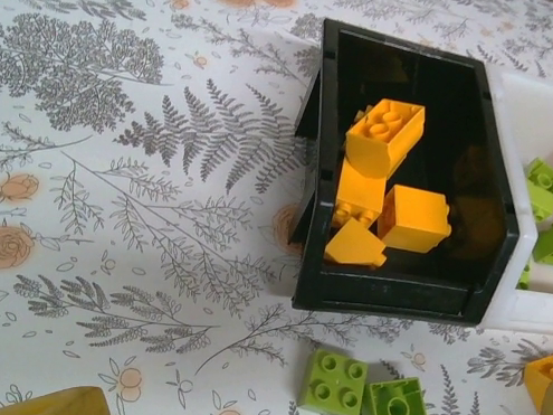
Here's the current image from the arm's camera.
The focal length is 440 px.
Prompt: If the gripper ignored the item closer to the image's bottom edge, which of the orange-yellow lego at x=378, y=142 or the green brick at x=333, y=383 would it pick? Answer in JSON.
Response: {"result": "the orange-yellow lego"}

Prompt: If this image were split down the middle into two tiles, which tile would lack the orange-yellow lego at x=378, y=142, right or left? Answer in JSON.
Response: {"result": "left"}

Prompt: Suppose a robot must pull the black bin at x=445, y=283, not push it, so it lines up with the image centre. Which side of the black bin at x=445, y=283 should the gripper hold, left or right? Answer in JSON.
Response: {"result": "left"}

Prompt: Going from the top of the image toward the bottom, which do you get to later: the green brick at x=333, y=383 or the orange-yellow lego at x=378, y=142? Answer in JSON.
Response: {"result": "the green brick"}

